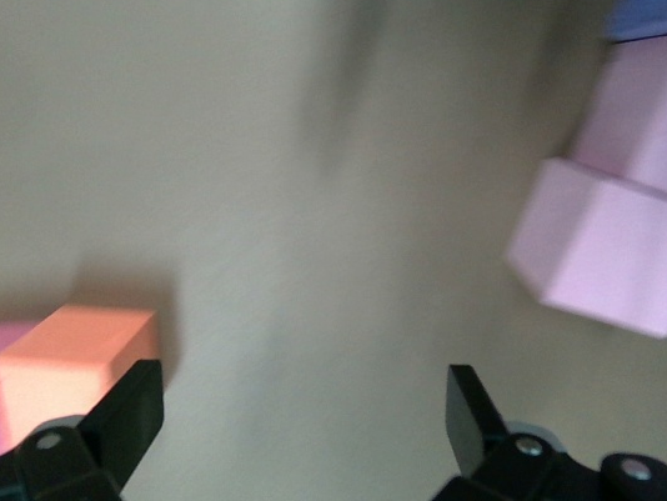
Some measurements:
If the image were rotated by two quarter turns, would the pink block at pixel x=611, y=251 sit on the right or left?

Left

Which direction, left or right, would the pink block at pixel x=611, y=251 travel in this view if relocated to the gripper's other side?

Left

